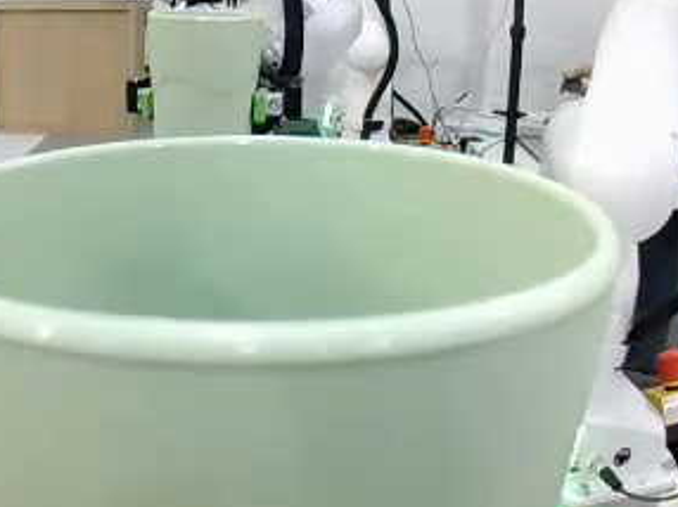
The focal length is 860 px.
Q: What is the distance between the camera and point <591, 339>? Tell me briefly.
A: From where the picture was taken, point <591, 339> is about 0.075 meters away.
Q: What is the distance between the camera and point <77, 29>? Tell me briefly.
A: From where the picture was taken, point <77, 29> is about 2.156 meters away.
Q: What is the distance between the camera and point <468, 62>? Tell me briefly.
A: From where the picture was taken, point <468, 62> is about 3.402 meters away.
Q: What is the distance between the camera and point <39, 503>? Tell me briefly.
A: From where the picture was taken, point <39, 503> is about 0.063 meters away.
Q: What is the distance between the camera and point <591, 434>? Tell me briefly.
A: From where the picture was taken, point <591, 434> is about 0.862 meters away.
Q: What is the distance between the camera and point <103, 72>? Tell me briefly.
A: From where the picture was taken, point <103, 72> is about 2.221 meters away.
